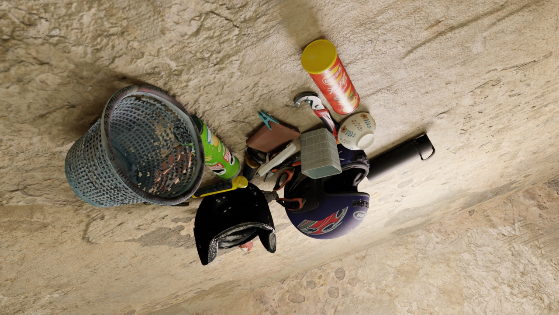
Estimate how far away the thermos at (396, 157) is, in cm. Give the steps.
Edges: (366, 176), (434, 149)
Actual size across the line of sight ~ 25.1 cm
Size in pixels = sqrt((434 - 366)**2 + (176 - 149)**2) = 73 px
Focal length ~ 400 px
Distance = focal length * actual size / size in pixels = 400 * 25.1 / 73 = 137.5 cm
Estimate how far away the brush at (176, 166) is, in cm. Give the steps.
Edges: (193, 150), (152, 194)
Actual size across the line of sight ~ 14.4 cm
Size in pixels = sqrt((193 - 152)**2 + (194 - 150)**2) = 60 px
Distance = focal length * actual size / size in pixels = 400 * 14.4 / 60 = 96.0 cm
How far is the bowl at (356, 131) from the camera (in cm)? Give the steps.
Edges: (338, 131), (375, 131)
Actual size across the line of sight ~ 10.2 cm
Size in pixels = 375 - 338 = 37 px
Distance = focal length * actual size / size in pixels = 400 * 10.2 / 37 = 110.3 cm
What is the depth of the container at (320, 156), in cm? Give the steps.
Edges: (312, 130), (322, 177)
Actual size across the line of sight ~ 13.1 cm
Size in pixels = sqrt((322 - 312)**2 + (177 - 130)**2) = 48 px
Distance = focal length * actual size / size in pixels = 400 * 13.1 / 48 = 109.2 cm
